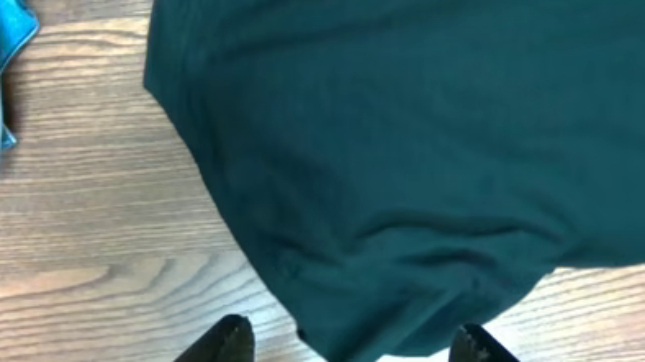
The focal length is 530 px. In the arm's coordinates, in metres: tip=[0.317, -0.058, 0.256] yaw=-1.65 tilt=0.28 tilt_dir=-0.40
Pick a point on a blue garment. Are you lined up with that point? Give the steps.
Blue garment: pixel (17, 23)
Going straight down, the gripper lands at: (318, 130)
Gap right in the picture ≈ -0.175 m
Gap up in the picture ≈ 0.065 m
Picture right, in the arm's axes = (cos(yaw), sin(yaw)) = (cos(-1.65), sin(-1.65)) = (-0.079, -0.997)
Picture up, in the arm's axes = (-sin(yaw), cos(yaw)) = (0.997, -0.079)
Move = gap right * picture right + gap up * picture up = -0.175 * (-0.079, -0.997) + 0.065 * (0.997, -0.079) = (0.079, 0.169) m
Goal = tip + move = (0.317, -0.058) + (0.079, 0.169) = (0.396, 0.111) m
Length of the move = sqrt(0.079^2 + 0.169^2) = 0.187 m
Lined up (within 0.02 m)? 0.187 >= 0.02, so no
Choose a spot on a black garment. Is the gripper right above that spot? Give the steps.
Black garment: pixel (511, 64)
Going straight down, the gripper lands at: (318, 130)
Gap right in the picture ≈ 0.127 m
Gap up in the picture ≈ 0.043 m
Picture right, in the arm's axes = (cos(yaw), sin(yaw)) = (cos(-1.65), sin(-1.65)) = (-0.079, -0.997)
Picture up, in the arm's axes = (-sin(yaw), cos(yaw)) = (0.997, -0.079)
Move = gap right * picture right + gap up * picture up = 0.127 * (-0.079, -0.997) + 0.043 * (0.997, -0.079) = (0.033, -0.130) m
Goal = tip + move = (0.317, -0.058) + (0.033, -0.130) = (0.350, -0.188) m
Length of the move = sqrt(0.033^2 + (-0.130)^2) = 0.134 m
Lined up (within 0.02 m)? 0.134 >= 0.02, so no
